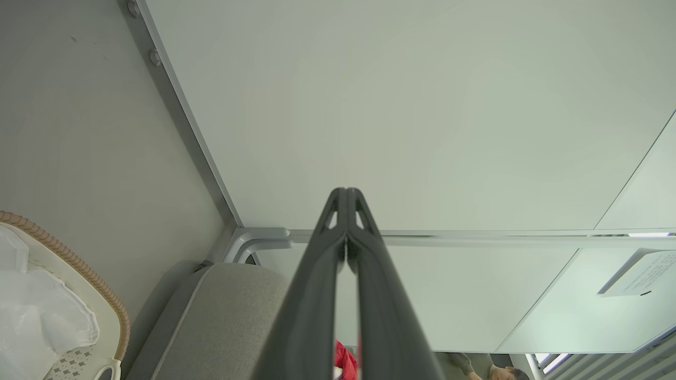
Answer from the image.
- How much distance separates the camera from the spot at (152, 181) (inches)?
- 24in
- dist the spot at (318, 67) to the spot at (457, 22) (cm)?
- 27cm
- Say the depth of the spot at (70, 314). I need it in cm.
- 34cm
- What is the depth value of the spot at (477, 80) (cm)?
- 52cm
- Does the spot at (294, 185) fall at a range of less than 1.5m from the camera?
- yes
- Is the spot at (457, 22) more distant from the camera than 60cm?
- no
